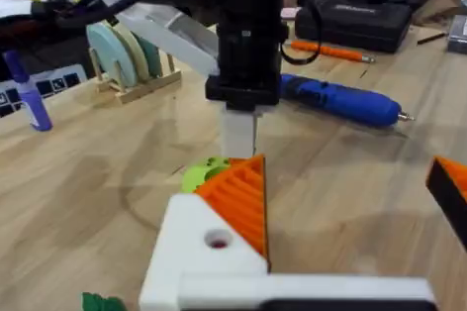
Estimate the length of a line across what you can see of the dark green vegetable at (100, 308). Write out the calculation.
Real size ≈ 3.3 cm
Edges: (82, 308), (126, 308)
Size in the image = 126 - 82 = 44 px
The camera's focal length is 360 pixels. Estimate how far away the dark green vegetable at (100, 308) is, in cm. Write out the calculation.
Depth = focal length · real size / size in the image = 360 · 3.3 / 44 = 27.0 cm
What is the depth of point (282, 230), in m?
0.374
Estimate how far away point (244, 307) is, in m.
0.100
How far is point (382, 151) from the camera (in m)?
0.484
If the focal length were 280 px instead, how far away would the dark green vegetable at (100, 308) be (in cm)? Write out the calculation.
Depth = focal length · real size / size in the image = 280 · 3.3 / 44 = 21.0 cm
